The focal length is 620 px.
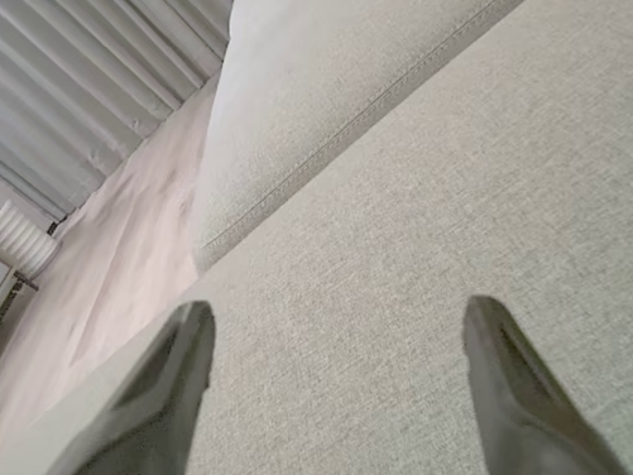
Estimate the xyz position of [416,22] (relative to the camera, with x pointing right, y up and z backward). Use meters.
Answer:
(0.095, 0.203, -0.597)

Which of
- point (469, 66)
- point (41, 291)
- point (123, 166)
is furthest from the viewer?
point (123, 166)

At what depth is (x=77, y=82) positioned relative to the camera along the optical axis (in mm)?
3726

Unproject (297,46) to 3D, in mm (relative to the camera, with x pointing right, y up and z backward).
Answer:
(-23, 237, -786)

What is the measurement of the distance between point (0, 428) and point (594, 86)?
2.176 meters

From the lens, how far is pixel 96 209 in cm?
346.8

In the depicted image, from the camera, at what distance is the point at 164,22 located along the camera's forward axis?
3.595m

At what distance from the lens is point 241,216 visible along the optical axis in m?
0.639

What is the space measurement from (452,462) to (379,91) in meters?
0.451

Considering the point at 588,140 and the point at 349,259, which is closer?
the point at 588,140

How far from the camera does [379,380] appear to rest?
0.232 m

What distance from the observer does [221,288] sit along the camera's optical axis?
41.1 centimetres

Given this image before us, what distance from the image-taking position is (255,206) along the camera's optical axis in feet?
2.074

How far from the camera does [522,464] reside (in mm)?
76

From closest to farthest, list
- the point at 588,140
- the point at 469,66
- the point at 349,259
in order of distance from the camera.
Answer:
the point at 588,140
the point at 349,259
the point at 469,66

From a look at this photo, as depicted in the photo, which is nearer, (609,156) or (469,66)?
(609,156)

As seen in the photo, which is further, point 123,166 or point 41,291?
point 123,166

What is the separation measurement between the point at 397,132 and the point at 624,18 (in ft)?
0.464

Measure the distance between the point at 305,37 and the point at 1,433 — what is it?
175.8 cm

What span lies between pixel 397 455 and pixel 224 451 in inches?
3.81

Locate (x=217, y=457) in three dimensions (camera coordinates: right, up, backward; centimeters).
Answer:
(-4.3, -9.7, -27.0)

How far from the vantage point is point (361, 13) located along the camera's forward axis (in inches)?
26.87

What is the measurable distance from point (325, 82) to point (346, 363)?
0.448 m
